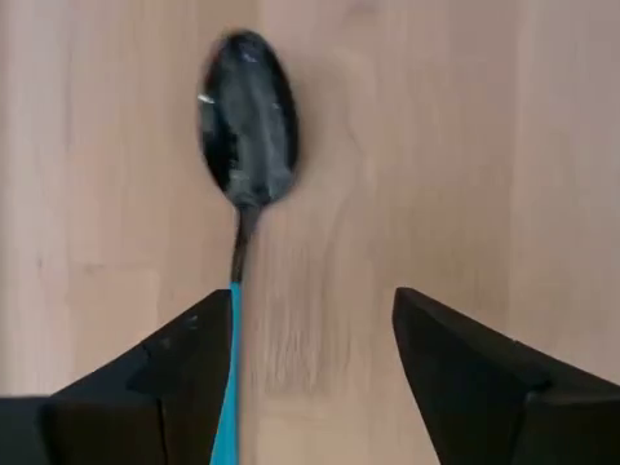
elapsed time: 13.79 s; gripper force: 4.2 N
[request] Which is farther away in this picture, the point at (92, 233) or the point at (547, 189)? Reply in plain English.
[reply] In terms of distance to the camera, between the point at (92, 233) and the point at (547, 189) the larger belongs to the point at (92, 233).
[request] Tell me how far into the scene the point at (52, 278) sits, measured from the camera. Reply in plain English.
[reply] The range from the camera to the point at (52, 278) is 0.196 m.
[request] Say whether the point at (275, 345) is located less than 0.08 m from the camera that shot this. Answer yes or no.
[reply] No.
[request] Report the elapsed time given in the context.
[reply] 13.79 s
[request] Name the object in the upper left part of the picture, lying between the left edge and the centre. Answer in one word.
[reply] spoon
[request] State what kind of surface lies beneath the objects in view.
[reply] a wooden surface
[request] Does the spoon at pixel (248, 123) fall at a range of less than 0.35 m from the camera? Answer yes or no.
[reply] Yes.
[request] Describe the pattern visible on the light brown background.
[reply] faint wood grain
